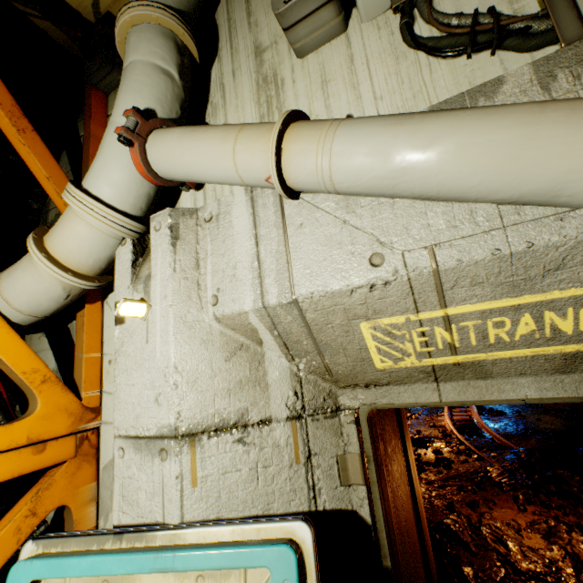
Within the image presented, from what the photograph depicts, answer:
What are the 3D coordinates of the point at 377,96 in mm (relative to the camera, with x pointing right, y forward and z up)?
(584, 1977, 1325)

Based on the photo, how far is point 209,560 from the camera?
1.38m

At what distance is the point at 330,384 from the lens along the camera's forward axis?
81.0 inches

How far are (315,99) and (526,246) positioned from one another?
1.78 m

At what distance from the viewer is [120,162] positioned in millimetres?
2133

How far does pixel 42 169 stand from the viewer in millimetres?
2820

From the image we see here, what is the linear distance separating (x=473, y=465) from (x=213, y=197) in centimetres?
717

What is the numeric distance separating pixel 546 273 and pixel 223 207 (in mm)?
1866

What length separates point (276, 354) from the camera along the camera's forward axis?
2.03 metres

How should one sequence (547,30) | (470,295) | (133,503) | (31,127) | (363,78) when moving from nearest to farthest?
(470,295) → (547,30) → (133,503) → (363,78) → (31,127)

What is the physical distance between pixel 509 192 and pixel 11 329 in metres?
3.42

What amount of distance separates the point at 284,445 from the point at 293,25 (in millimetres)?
2916

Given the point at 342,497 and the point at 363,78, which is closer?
the point at 342,497

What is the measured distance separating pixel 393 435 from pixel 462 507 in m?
3.07

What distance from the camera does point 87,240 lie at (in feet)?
7.22

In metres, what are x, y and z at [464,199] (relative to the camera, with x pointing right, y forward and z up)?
(0.74, 1.25, 0.40)

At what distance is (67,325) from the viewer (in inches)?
131

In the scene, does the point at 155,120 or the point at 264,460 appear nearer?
the point at 264,460

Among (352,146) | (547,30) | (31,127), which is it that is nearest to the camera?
(352,146)

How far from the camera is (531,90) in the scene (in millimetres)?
1315

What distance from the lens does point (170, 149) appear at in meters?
1.96

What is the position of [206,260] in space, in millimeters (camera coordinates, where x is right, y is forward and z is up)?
(-609, 2084, 225)

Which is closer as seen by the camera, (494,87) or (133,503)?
(494,87)
